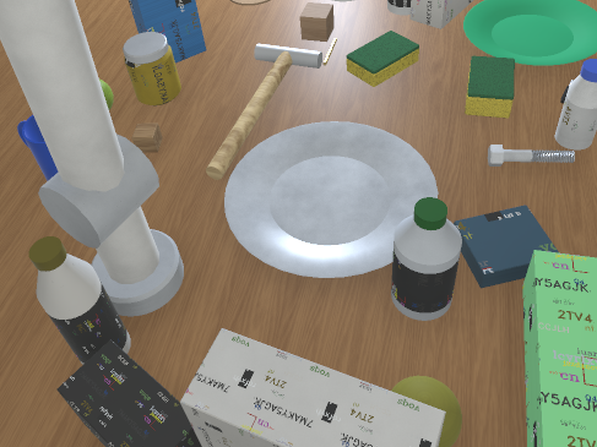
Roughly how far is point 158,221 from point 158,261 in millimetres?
103

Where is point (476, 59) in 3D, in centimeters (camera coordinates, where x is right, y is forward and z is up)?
(25.8, 88.5, 23.9)

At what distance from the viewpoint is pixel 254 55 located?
0.98 meters

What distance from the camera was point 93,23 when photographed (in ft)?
3.69

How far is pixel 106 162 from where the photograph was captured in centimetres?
54.3

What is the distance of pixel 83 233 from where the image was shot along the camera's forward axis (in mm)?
586

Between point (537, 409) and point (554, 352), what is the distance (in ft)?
0.17

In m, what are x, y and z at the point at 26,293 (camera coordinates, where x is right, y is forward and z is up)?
(-0.329, 0.723, -0.085)

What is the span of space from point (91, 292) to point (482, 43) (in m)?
0.71

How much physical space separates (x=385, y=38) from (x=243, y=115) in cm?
27.1

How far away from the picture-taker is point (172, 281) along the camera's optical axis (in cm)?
68.6

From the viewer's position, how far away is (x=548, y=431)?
1.696 ft

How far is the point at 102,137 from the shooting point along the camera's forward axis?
0.52m

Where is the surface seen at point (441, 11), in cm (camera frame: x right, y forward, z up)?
(23.4, 98.4, 34.7)

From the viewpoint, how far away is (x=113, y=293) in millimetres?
671

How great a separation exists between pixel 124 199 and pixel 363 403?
0.31m

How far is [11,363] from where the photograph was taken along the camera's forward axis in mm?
663
